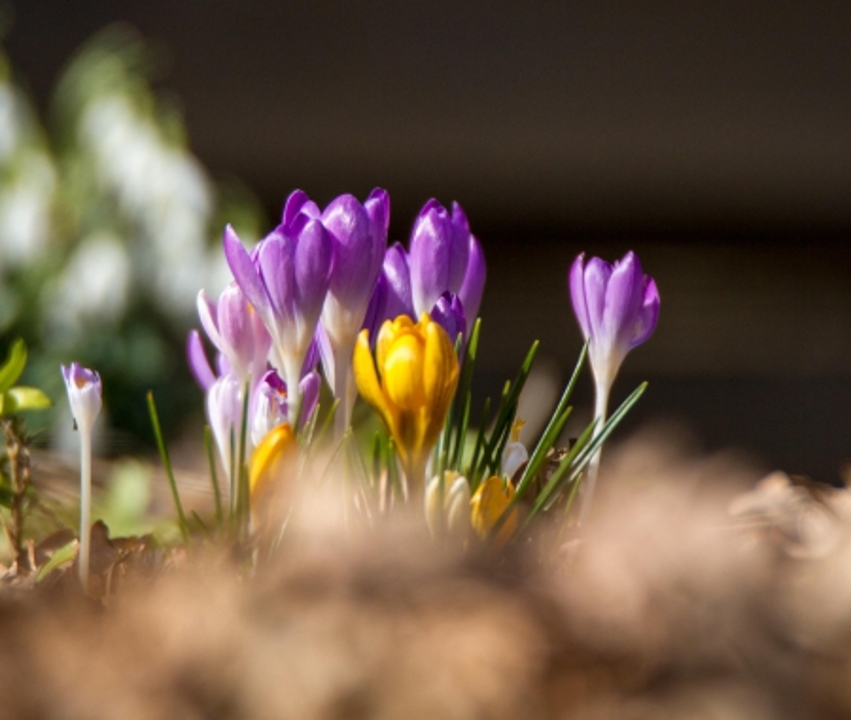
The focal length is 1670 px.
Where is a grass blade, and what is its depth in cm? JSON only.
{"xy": [167, 465], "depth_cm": 56.4}
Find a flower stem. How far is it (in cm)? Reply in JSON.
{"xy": [84, 505], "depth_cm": 55.6}
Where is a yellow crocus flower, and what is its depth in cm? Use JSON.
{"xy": [409, 386], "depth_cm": 54.4}
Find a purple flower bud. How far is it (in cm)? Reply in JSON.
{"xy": [286, 282], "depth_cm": 56.2}
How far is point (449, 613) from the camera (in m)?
0.40
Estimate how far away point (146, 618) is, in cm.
40.8
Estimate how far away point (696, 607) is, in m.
0.40
